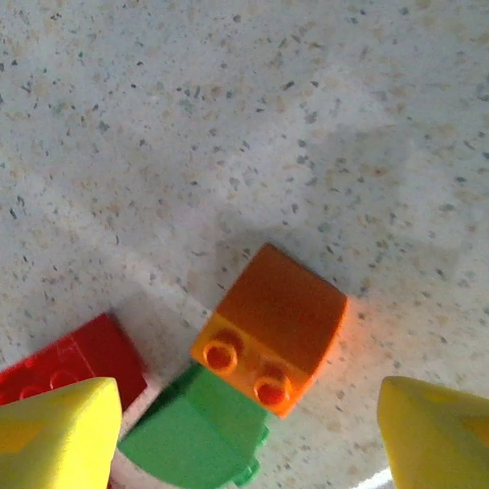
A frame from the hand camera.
From the camera's viewpoint, should the orange lego at 266,340 be moved right or left to close the sideways gap to the red lego at 96,350?
Left.
To get the red lego at 96,350 sliding toward the orange lego at 266,340, which side of it do I hit, right or left, camera view?
Left.
